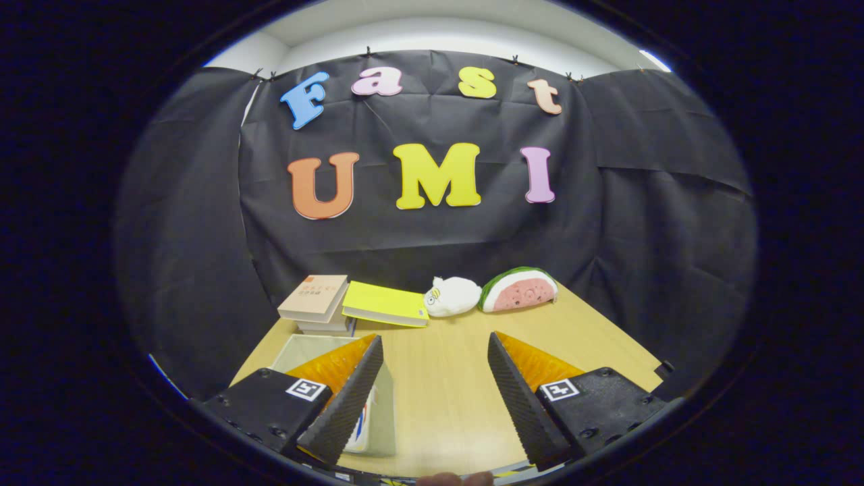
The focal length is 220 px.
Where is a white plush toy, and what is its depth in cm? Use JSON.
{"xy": [451, 298], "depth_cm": 65.1}
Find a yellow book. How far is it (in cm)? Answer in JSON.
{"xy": [382, 304], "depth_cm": 60.7}
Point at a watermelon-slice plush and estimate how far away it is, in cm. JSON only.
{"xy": [523, 287], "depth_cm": 65.1}
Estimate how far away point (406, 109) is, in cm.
73.7
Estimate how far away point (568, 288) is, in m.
1.053
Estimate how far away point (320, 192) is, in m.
0.786
